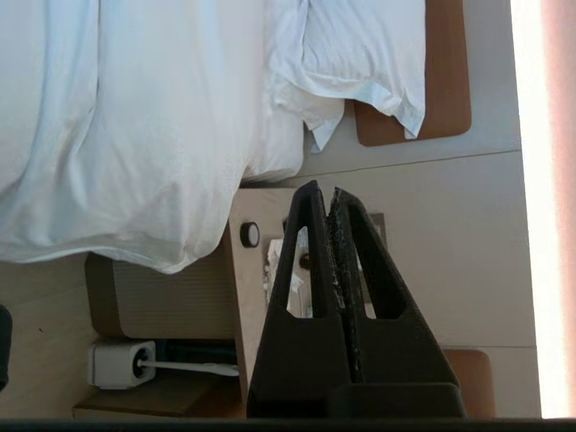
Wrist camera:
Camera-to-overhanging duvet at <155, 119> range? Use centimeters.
38.9cm

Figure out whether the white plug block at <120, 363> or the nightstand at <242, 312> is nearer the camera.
the nightstand

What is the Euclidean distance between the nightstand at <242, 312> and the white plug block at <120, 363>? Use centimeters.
44.3cm

